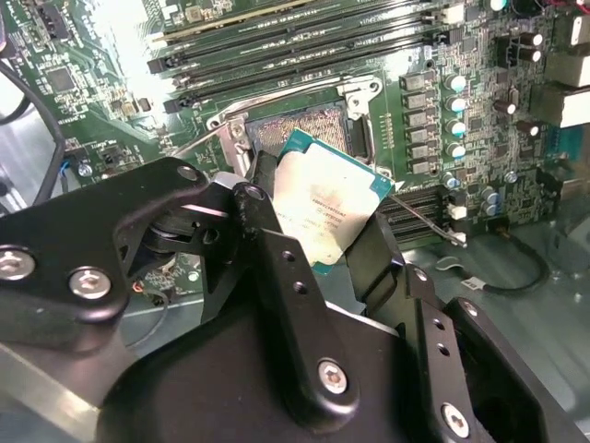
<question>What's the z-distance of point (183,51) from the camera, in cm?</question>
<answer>19.4 cm.</answer>
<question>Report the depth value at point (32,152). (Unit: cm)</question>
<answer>23.6 cm.</answer>
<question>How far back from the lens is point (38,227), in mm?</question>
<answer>65 mm.</answer>
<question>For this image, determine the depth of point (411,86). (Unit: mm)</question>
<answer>205 mm.</answer>
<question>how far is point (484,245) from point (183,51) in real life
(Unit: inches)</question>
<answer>9.1 in.</answer>
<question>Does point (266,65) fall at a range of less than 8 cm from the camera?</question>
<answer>No.</answer>
